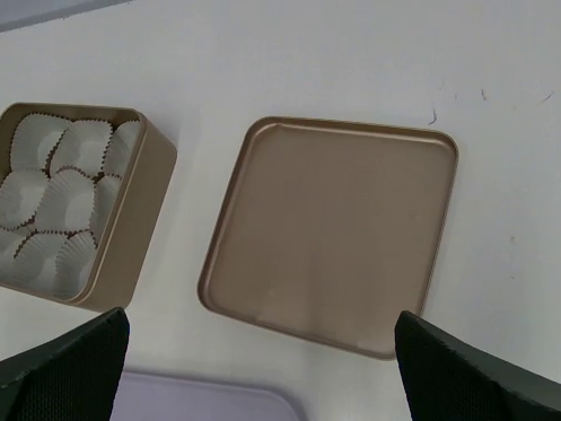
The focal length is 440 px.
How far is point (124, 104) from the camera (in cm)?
48.3
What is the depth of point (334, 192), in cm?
37.9
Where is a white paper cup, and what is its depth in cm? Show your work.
Position in the image: (38, 132)
Endpoints: (18, 169), (49, 115)
Span in pixels = √((49 − 18)² + (169 − 115)²) = 62 px
Actual span ≈ 6.7 cm
Depth = focal length × actual span ÷ span in pixels = 440 × 6.7 ÷ 62 = 47.5 cm
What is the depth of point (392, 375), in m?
0.326
